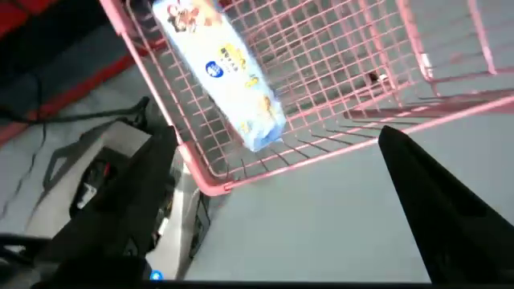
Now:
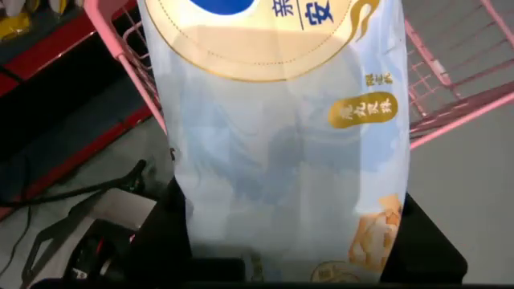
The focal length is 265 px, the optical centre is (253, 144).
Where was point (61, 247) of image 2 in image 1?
[75, 164]
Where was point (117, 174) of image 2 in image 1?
[123, 105]
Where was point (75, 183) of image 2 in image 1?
[85, 109]
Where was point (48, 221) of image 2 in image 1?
[61, 140]
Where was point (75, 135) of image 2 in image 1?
[83, 64]
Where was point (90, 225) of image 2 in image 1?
[99, 150]
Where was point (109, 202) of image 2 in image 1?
[115, 133]
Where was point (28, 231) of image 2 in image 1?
[44, 146]
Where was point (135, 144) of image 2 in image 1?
[139, 80]
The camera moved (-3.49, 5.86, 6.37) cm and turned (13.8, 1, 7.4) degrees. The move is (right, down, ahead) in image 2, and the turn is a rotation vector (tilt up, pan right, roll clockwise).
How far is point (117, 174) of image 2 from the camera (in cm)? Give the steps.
Same point in image 1: (123, 105)
Lens distortion: small
With the camera's turn undone = (123, 105) rotated by (-13.8, -1, -7.4) degrees = (117, 187)
Shift in y = 187 - 174 = 13 px
Pixels from centre = 187 - 144 = 43 px
Depth = (focal length * move down - pixels from centre * move ahead) / shift = (265 * 5.86 - 43 * 6.37) / 13 = (1552.9 - 273.91) / 13 = 1278.99 / 13 = 98.4 cm
